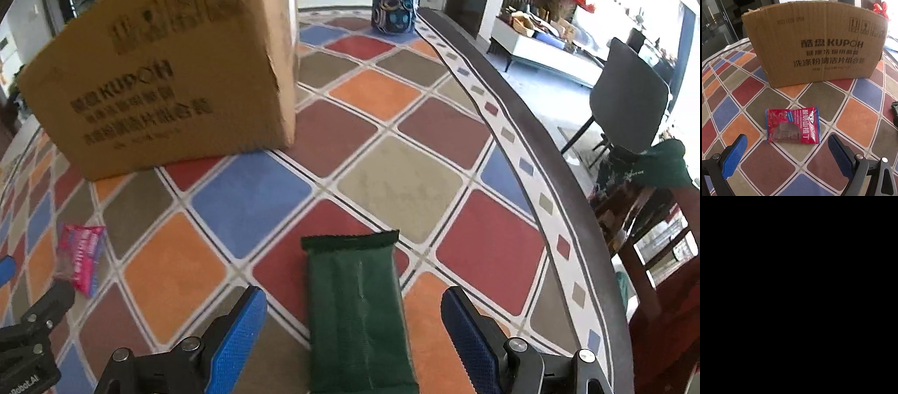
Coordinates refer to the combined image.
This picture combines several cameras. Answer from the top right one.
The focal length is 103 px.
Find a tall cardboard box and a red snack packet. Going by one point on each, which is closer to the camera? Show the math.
Tall cardboard box: pixel (816, 43), depth ≈ 11.8 cm
Red snack packet: pixel (793, 125), depth ≈ 14.2 cm
Comparison: 11.8 < 14.2
Closer to the camera: tall cardboard box
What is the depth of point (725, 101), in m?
0.220
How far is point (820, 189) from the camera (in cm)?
10.0
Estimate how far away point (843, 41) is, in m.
0.110
